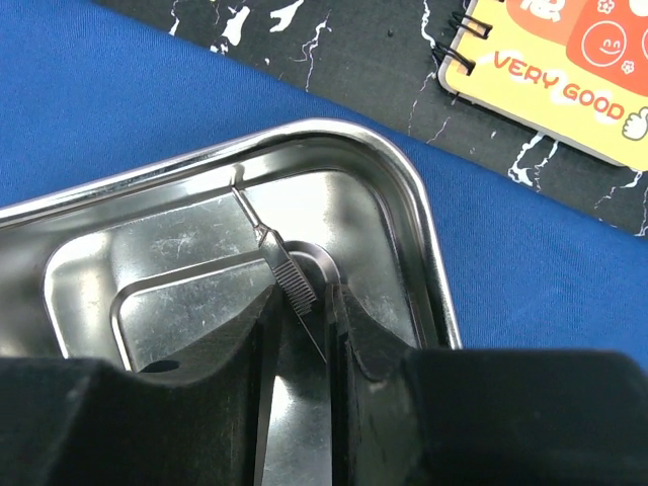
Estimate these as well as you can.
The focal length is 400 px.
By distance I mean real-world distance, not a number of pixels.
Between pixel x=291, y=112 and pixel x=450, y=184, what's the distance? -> 63 mm
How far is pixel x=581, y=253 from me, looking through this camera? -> 141 mm
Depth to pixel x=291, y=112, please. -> 145 mm
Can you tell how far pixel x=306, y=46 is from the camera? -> 149 mm
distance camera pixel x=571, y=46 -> 131 mm
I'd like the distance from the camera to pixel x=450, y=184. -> 143 mm
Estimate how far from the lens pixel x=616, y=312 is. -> 142 mm
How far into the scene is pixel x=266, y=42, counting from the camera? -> 150 mm
